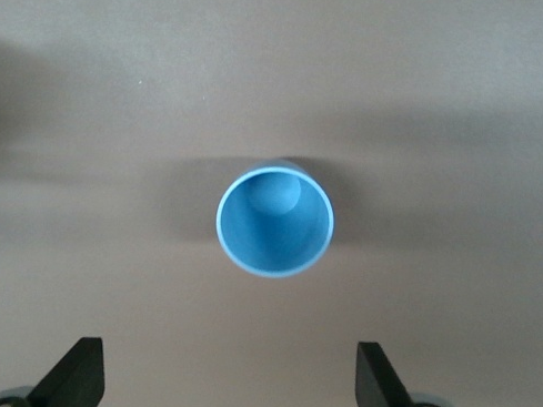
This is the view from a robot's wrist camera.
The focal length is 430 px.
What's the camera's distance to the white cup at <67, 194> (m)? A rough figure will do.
The camera can't see the white cup from here.
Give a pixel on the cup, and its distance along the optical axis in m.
<277, 221>, 0.39 m
